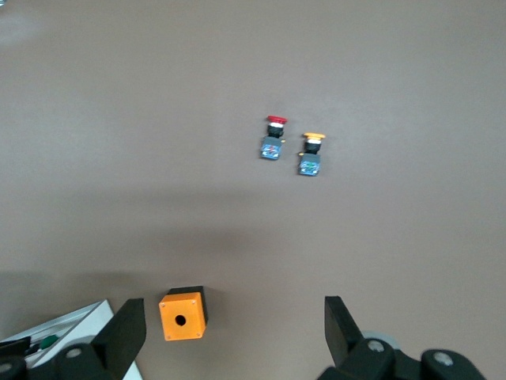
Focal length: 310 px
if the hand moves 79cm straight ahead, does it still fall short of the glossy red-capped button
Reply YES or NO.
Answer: NO
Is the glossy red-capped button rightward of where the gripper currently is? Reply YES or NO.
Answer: YES
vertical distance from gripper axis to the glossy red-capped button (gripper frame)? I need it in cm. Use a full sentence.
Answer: The vertical component of the glossy red-capped button's offset from the gripper axis, in the wrist image, is 14.4cm up.
